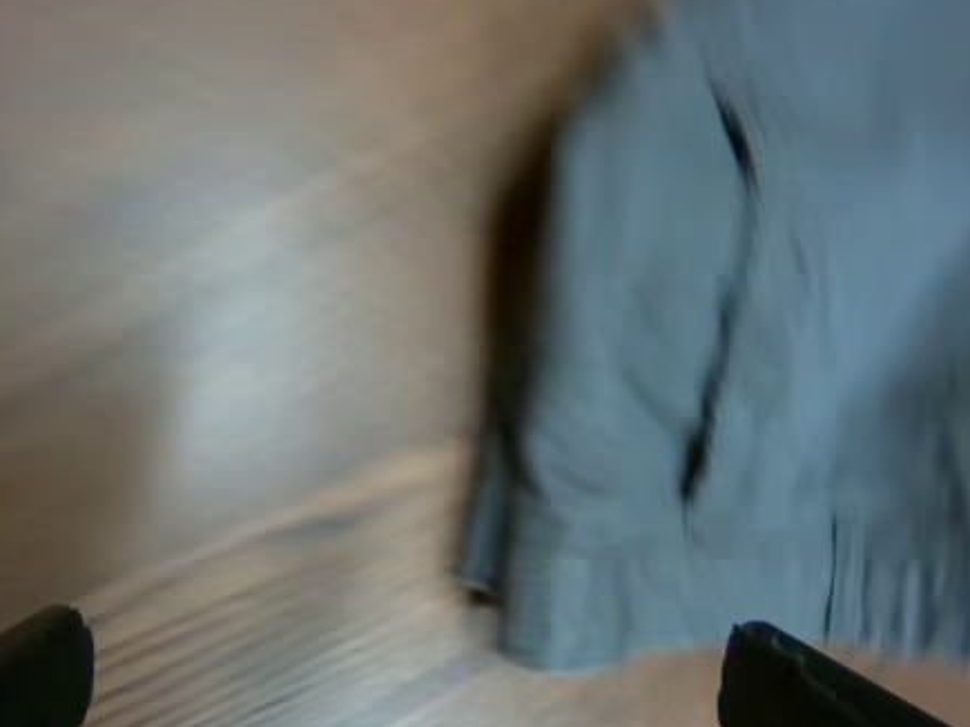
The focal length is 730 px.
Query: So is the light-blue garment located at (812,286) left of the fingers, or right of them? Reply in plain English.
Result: From what I can see, right.
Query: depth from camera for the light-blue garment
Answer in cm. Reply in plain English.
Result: Approximately 26.4 cm.
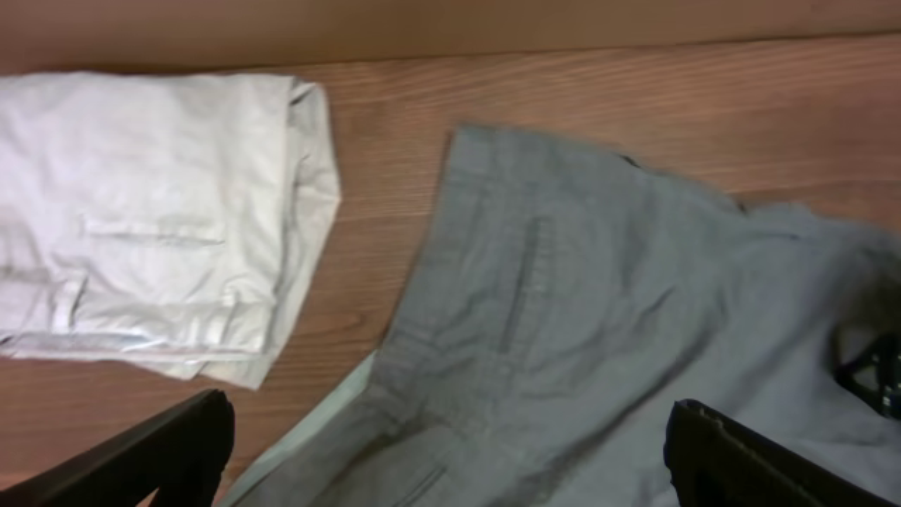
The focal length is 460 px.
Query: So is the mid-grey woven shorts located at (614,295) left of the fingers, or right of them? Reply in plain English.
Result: From what I can see, right.
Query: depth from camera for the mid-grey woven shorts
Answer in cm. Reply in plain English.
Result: Approximately 42.6 cm.
